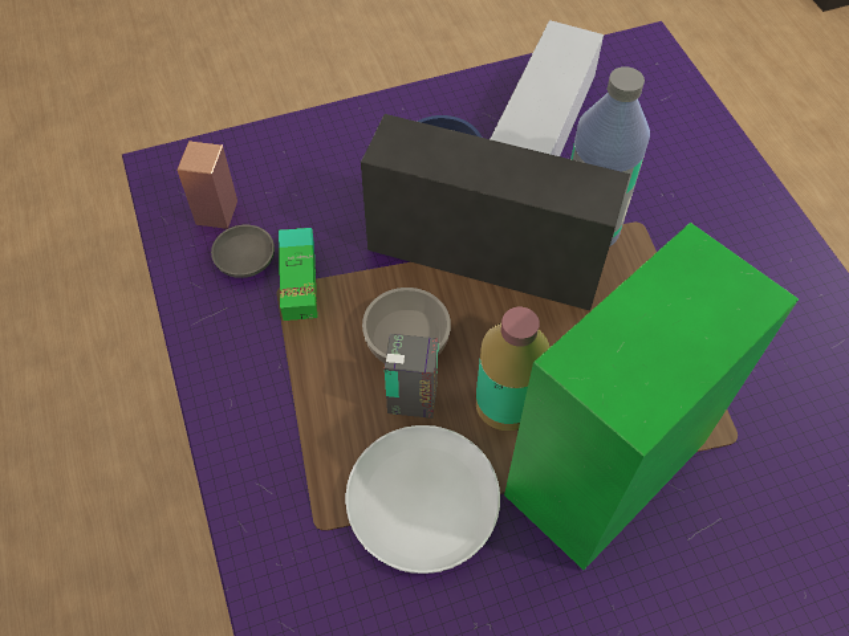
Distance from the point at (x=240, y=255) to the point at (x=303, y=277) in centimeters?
8.8
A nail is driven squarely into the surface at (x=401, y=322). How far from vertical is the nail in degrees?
0
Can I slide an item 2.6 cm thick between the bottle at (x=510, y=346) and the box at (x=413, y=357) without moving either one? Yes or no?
Yes.
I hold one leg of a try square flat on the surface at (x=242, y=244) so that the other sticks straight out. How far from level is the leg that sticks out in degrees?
90
